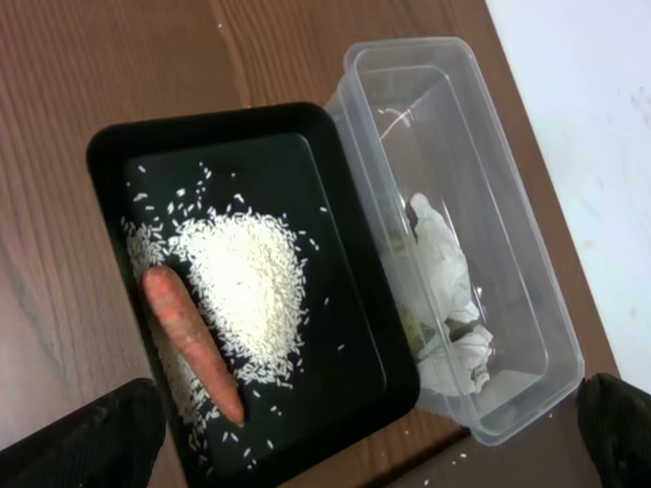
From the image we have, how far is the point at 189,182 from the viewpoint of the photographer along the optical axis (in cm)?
36.1

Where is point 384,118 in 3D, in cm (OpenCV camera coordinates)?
(6.1, -12.8, 44.5)

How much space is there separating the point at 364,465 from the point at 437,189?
0.894ft

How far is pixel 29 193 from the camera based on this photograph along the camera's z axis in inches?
12.75

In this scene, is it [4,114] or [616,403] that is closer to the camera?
[616,403]

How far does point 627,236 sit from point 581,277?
0.245 ft

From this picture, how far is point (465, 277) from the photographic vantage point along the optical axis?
1.279ft

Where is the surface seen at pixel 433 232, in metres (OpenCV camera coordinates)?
(0.100, -0.011, 0.398)

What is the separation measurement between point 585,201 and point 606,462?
498 millimetres

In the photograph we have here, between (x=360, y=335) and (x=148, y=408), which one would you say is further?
(x=360, y=335)

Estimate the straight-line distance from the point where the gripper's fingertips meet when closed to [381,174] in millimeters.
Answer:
248

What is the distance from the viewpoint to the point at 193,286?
347 millimetres

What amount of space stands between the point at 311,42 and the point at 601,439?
1.402 ft

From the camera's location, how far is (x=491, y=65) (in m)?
0.524

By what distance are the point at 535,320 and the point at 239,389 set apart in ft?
0.871

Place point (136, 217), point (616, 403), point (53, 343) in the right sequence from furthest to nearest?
point (136, 217)
point (53, 343)
point (616, 403)

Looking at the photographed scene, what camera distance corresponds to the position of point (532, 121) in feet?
1.746

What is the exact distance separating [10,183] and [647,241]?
1.900 ft

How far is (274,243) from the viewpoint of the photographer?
0.376 metres

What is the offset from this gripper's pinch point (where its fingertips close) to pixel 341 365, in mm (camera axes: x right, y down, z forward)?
(6, 70, 283)

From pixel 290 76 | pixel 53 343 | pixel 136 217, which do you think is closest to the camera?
pixel 53 343

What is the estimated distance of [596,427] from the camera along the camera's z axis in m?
0.084

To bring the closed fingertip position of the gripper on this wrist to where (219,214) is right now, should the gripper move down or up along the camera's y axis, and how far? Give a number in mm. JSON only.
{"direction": "up", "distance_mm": 57}

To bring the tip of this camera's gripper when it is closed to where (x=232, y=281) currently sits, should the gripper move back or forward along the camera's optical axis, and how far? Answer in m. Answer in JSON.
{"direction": "forward", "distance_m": 0.262}

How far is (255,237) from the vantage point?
371 millimetres

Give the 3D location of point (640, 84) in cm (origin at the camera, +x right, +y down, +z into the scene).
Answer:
(31.8, -16.1, 41.2)

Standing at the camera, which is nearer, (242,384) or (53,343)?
(53,343)
